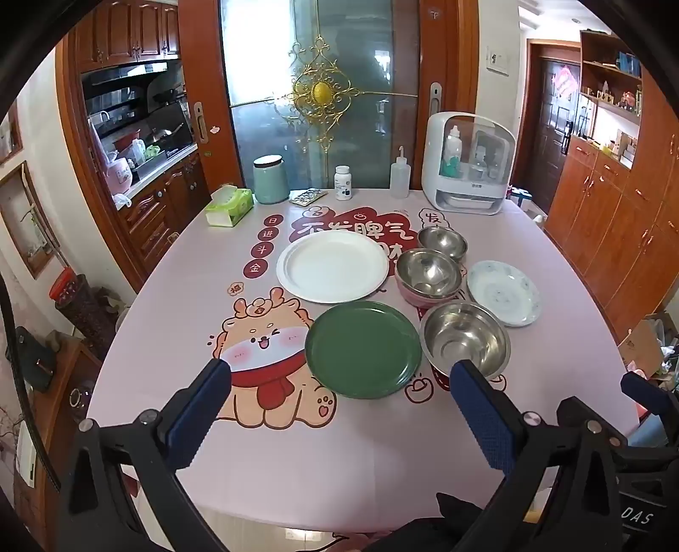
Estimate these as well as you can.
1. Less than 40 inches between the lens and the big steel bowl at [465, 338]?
Yes.
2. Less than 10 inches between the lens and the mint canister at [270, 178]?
No.
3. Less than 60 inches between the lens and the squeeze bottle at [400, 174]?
Yes.
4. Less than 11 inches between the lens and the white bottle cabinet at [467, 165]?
No.
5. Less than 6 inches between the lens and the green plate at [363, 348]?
No.
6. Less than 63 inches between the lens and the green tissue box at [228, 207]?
Yes.
